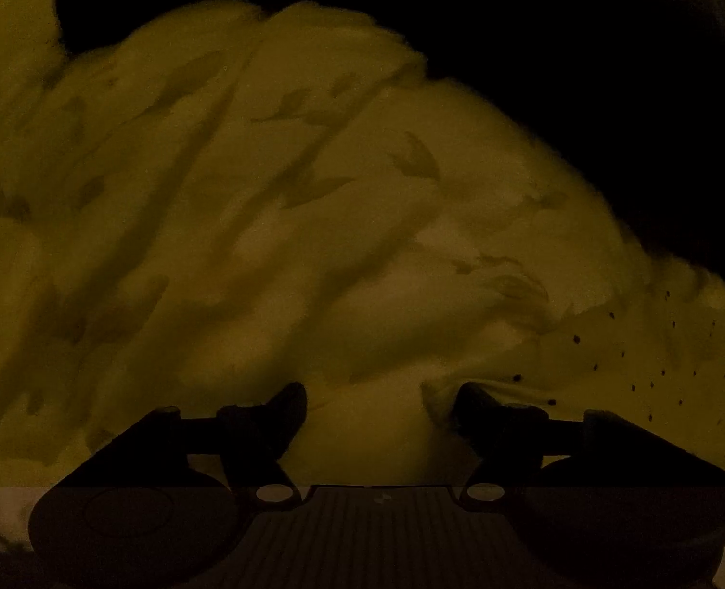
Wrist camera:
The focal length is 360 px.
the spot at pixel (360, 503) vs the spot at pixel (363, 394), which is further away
spot at pixel (363, 394)
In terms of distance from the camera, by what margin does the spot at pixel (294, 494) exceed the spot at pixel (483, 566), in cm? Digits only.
2.1
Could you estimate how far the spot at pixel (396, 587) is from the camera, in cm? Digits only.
3.7
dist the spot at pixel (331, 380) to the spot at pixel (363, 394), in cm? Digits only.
1.3
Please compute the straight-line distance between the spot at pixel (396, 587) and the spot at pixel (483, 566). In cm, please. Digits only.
1.3
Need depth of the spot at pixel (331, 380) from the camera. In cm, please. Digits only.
13.2
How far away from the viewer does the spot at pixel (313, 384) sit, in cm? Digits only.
13.1
